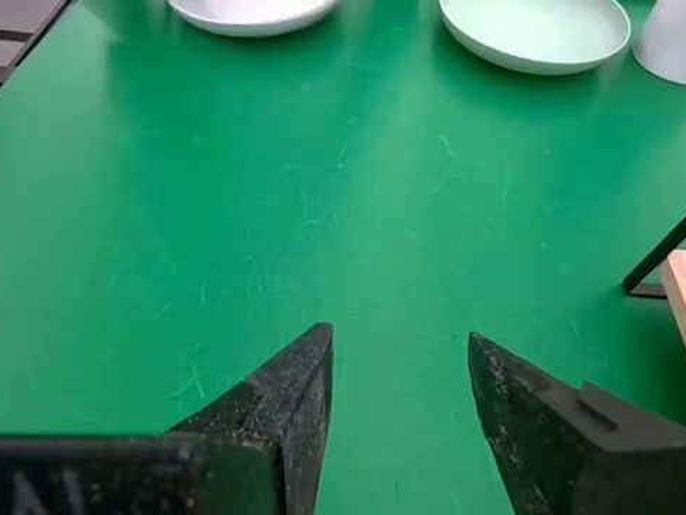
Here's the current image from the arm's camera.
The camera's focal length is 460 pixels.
nearest pick (the spot at (43, 417), the spot at (265, 143)):
The spot at (43, 417)
the spot at (136, 341) camera range:
280 mm
3D distance between the spot at (117, 431) and the spot at (408, 116):
322 mm
distant one of the spot at (460, 45), the spot at (408, 116):
The spot at (460, 45)
camera depth of the spot at (117, 431):
250 mm
camera range to the spot at (426, 243):
331 mm
